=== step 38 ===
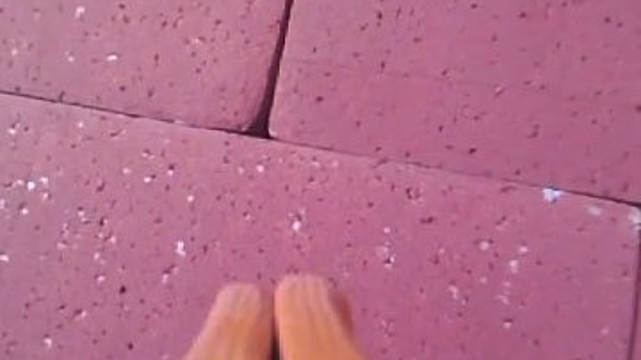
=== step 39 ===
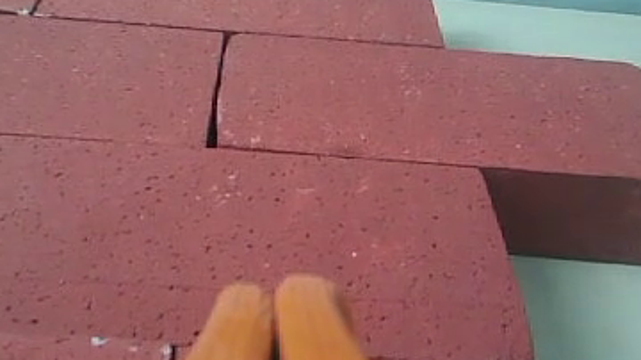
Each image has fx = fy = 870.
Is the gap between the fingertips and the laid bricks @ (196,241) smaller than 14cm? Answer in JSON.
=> {"estimate": false}
